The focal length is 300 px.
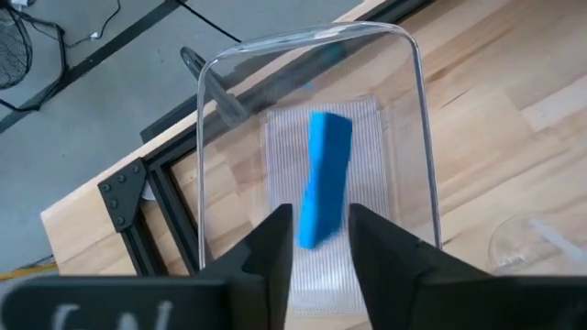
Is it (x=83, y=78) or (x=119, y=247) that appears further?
(x=83, y=78)

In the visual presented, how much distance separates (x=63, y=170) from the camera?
4.599 ft

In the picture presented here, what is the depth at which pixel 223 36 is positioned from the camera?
1.292 m

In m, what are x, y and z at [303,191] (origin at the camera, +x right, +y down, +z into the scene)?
(0.007, 0.023, 0.296)

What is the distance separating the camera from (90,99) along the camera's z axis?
1.406 m

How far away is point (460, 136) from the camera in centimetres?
27.2

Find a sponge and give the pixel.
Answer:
[326, 179]

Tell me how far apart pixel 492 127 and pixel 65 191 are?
169.7 cm

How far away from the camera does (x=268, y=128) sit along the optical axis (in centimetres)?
31.2

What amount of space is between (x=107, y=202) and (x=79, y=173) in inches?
52.71

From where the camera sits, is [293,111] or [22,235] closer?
[293,111]

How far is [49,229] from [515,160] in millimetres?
513

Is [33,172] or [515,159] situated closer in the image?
[515,159]

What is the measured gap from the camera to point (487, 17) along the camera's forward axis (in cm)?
27.7

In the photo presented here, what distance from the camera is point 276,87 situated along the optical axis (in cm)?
29.9

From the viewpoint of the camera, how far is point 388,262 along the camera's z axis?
0.072m

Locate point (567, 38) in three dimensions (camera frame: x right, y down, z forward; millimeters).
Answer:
(241, -115, 261)

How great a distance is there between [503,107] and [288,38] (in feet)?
0.671
